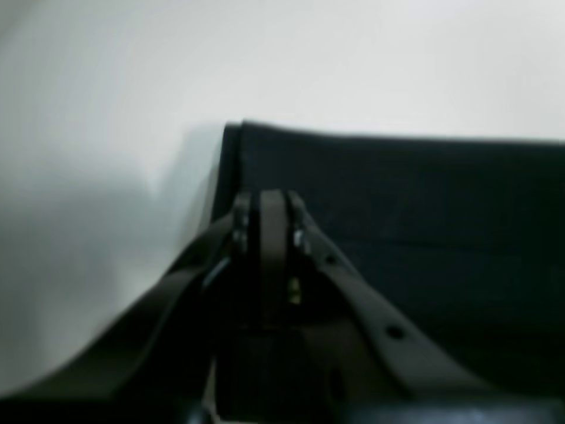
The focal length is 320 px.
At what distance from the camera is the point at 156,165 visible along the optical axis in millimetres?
199

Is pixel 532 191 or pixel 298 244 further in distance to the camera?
pixel 532 191

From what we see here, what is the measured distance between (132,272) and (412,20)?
0.232 metres

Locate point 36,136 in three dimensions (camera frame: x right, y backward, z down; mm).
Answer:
(-167, -206, -51)

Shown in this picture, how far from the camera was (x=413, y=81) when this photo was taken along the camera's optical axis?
7.68 inches

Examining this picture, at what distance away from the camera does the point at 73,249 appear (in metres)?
0.196

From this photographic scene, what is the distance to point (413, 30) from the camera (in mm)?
200

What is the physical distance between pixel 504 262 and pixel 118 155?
0.235 meters

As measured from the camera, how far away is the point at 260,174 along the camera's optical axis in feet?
0.595

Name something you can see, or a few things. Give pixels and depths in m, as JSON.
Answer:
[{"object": "cloth", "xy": [440, 194], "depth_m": 0.179}]

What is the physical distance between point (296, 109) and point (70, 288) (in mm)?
181

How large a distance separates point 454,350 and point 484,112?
0.135 m

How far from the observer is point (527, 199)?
17.7 centimetres

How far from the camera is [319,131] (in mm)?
190

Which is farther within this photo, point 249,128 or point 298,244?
point 249,128

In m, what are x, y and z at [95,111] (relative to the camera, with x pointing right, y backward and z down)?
(-0.125, -0.206, -0.067)

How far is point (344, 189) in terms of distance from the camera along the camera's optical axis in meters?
0.180
